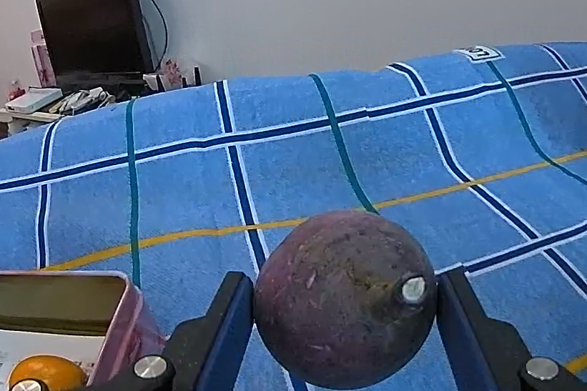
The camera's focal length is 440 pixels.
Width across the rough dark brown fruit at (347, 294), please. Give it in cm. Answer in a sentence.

The real-world width of the rough dark brown fruit at (347, 294) is close to 4.8 cm.

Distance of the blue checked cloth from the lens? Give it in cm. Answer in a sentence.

The blue checked cloth has a depth from the camera of 31.0 cm.

